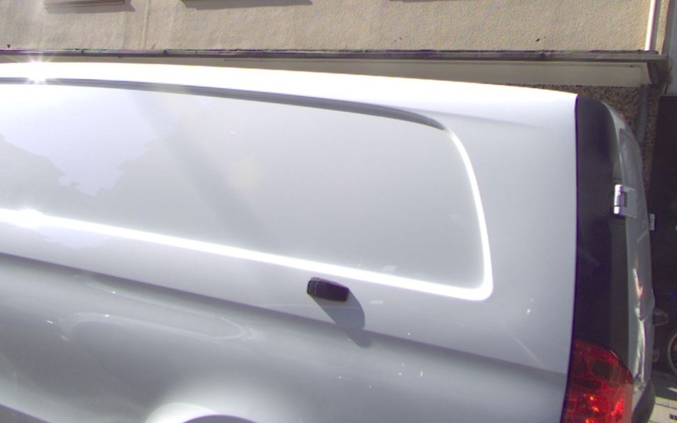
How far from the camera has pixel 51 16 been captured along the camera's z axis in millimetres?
11979

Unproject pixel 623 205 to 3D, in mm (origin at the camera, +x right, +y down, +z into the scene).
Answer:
(644, -15, 1444)

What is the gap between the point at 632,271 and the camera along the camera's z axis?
5.13ft

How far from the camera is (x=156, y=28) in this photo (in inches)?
416

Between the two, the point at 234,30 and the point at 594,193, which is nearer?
the point at 594,193

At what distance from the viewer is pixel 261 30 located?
9.50 m

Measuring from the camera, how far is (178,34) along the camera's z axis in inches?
405

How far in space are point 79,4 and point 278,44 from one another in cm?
477

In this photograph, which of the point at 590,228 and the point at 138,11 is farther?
the point at 138,11

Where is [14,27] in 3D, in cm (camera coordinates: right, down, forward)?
(-670, -365, 1257)

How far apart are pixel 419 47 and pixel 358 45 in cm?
91

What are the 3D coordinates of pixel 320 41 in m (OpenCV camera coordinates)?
(-0.27, -2.36, 8.93)

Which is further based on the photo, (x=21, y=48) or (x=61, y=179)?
(x=21, y=48)

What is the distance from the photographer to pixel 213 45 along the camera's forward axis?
391 inches

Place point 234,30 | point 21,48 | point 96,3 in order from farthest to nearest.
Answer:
point 21,48
point 96,3
point 234,30

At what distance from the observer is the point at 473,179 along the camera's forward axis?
1.64 m

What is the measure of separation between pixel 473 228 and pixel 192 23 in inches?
373

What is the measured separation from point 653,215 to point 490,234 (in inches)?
16.1

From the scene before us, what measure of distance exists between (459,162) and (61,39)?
12038mm

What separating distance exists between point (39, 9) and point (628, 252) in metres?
13.2

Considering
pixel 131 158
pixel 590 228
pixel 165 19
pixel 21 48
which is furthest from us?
pixel 21 48

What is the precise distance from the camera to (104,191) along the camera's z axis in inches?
89.9

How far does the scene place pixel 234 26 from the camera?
9.73 metres
